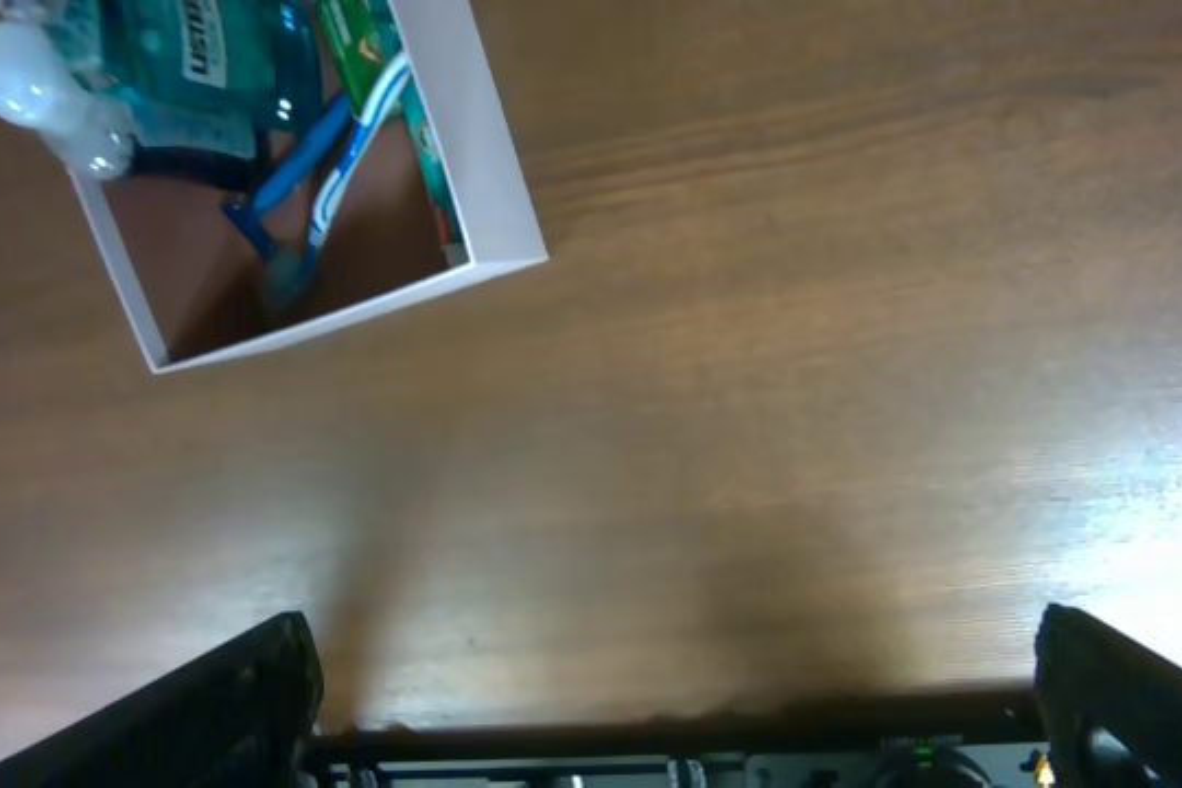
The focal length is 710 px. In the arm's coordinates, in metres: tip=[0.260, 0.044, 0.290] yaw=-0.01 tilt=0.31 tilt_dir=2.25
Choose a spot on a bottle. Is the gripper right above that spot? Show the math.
Bottle: pixel (219, 55)
Going straight down, the gripper lands at: (774, 353)
Gap right in the picture ≈ -0.259 m
Gap up in the picture ≈ 0.145 m
Picture right, in the arm's axes = (cos(yaw), sin(yaw)) = (cos(-0.01), sin(-0.01)) = (1.000, -0.010)
Picture up, in the arm's axes = (-sin(yaw), cos(yaw)) = (0.010, 1.000)
Move = gap right × picture right + gap up × picture up = -0.259 × (1.000, -0.010) + 0.145 × (0.010, 1.000) = (-0.258, 0.148) m
Goal = tip + move = (0.260, 0.044) + (-0.258, 0.148) = (0.002, 0.192) m
Length of the move = √((-0.258)² + 0.148²) = 0.297 m
Lined up (within 0.02 m)? 0.297 ≥ 0.02, so no
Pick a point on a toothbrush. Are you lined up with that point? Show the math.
Toothbrush: pixel (294, 265)
Going straight down, the gripper lands at: (774, 353)
Gap right in the picture ≈ -0.289 m
Gap up in the picture ≈ 0.045 m
Picture right, in the arm's axes = (cos(yaw), sin(yaw)) = (cos(-0.01), sin(-0.01)) = (1.000, -0.010)
Picture up, in the arm's axes = (-sin(yaw), cos(yaw)) = (0.010, 1.000)
Move = gap right × picture right + gap up × picture up = -0.289 × (1.000, -0.010) + 0.045 × (0.010, 1.000) = (-0.289, 0.048) m
Goal = tip + move = (0.260, 0.044) + (-0.289, 0.048) = (-0.029, 0.092) m
Length of the move = √((-0.289)² + 0.048²) = 0.293 m
Lined up (within 0.02 m)? 0.293 ≥ 0.02, so no
